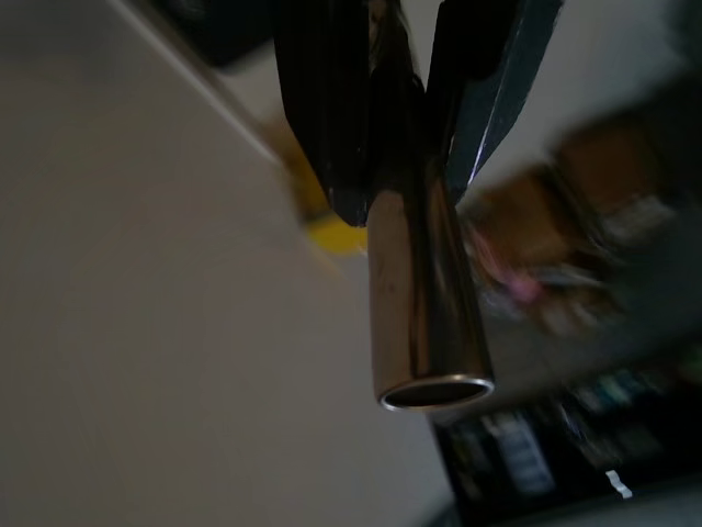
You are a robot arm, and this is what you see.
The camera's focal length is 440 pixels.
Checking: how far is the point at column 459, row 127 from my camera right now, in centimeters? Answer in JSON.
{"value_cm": 7.2}

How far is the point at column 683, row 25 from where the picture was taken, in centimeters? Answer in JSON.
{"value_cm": 83.8}

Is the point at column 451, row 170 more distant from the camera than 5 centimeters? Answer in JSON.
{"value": true}

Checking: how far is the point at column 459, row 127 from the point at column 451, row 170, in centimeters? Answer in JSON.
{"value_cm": 0.9}

